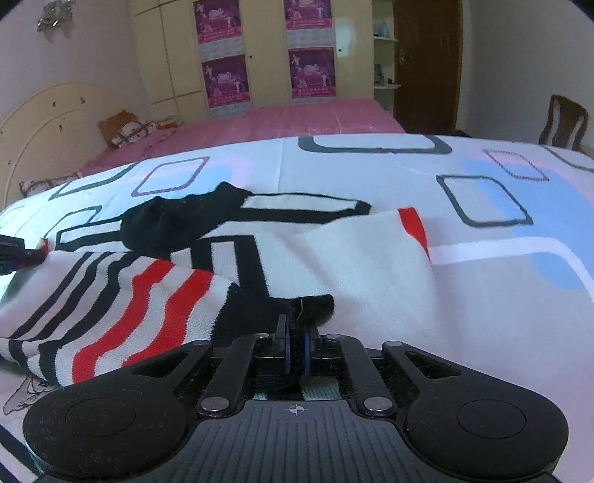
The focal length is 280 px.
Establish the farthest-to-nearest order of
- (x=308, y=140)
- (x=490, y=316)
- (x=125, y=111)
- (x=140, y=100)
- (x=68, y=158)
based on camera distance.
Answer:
(x=140, y=100), (x=125, y=111), (x=68, y=158), (x=308, y=140), (x=490, y=316)

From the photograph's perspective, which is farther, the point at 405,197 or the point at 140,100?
the point at 140,100

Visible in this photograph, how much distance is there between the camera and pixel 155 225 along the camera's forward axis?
26.5 cm

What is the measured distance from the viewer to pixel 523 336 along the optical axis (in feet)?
0.46

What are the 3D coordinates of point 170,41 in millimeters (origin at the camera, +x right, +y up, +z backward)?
(-1094, 1868, -1672)

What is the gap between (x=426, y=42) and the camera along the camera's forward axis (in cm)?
203.9

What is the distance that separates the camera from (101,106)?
1.36 m

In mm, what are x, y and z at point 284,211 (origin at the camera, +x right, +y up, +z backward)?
(-12, 43, -258)

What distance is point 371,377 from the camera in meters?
0.07

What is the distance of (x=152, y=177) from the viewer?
38.5 centimetres

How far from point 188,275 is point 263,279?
0.06 metres

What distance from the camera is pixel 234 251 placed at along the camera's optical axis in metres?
0.21

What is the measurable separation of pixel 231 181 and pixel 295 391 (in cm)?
27.6

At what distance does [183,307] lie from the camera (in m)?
0.17

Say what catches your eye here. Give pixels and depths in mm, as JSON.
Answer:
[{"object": "bed", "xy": [482, 297], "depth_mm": 170}]

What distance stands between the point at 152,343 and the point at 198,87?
2551mm

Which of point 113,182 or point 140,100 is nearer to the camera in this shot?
point 113,182

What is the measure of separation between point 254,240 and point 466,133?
349.9 centimetres
